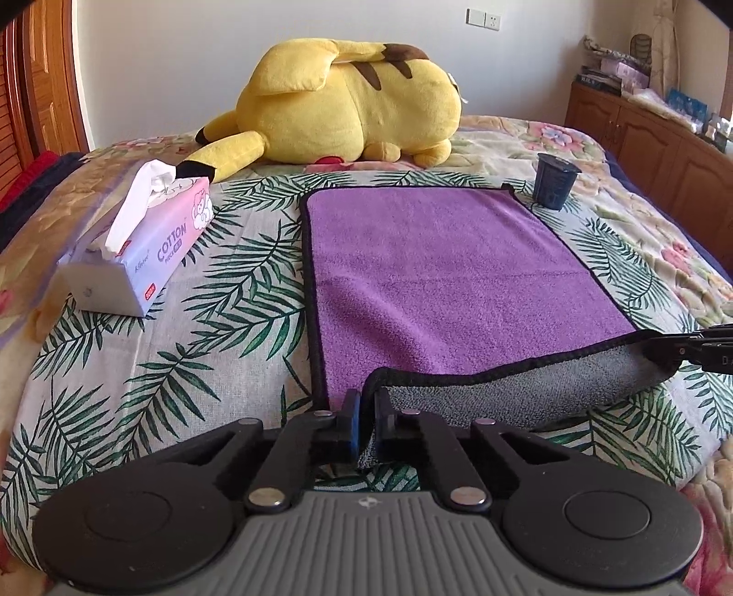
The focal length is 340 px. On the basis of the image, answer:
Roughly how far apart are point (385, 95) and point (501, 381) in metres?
0.484

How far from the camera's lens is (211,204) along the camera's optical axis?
350 mm

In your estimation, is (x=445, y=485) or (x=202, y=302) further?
(x=202, y=302)

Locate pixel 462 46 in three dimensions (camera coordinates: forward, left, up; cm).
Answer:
(114.7, -42.4, 123.4)

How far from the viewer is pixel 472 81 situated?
1280 mm

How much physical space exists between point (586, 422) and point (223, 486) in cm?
21.3

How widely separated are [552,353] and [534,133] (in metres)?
0.820

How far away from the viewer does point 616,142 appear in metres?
1.118

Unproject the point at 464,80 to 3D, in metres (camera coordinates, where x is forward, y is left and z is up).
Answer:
(1.274, -0.443, 1.114)

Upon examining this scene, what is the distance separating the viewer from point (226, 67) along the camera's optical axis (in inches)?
42.28

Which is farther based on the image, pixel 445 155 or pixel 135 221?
pixel 445 155

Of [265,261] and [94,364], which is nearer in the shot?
[94,364]

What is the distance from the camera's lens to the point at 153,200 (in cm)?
24.5

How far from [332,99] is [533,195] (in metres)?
0.332

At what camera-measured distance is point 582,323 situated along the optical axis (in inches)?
9.65

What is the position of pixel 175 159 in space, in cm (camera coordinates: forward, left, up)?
(52.4, 37.1, 30.1)

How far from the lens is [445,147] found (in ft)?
1.797

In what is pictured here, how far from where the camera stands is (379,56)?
1.450 feet

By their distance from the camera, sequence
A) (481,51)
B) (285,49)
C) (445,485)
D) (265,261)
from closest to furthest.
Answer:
(445,485)
(265,261)
(285,49)
(481,51)

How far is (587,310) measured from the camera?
25.7 centimetres

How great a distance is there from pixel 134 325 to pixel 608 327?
39.1 centimetres

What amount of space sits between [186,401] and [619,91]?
6.213 feet

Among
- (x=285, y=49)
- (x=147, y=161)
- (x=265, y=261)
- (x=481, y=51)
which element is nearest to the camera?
(x=265, y=261)
